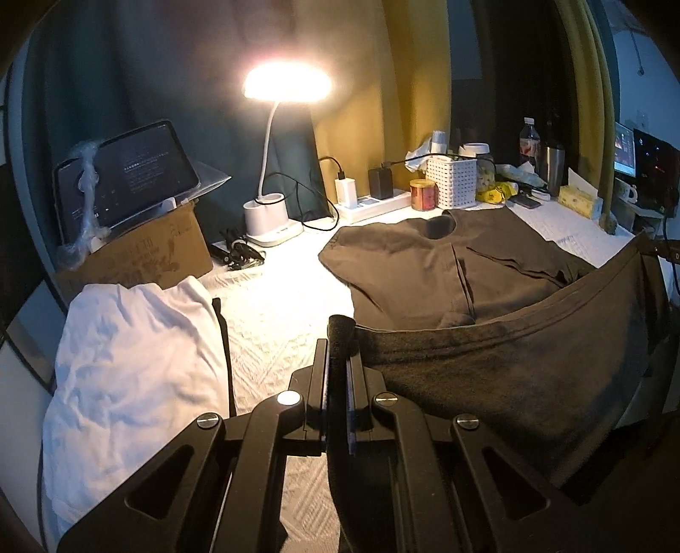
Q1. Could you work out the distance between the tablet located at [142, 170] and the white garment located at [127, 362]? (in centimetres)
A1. Best guess: 28.9 cm.

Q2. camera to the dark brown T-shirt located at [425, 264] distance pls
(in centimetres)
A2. Estimated at 35.4 cm.

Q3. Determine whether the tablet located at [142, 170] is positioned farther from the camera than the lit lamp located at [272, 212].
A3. no

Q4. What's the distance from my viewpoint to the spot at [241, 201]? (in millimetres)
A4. The spot at [241, 201] sits about 488 mm away.

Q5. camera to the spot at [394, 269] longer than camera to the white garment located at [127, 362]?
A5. yes

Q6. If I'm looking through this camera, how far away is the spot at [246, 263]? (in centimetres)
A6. Around 41.8 cm.

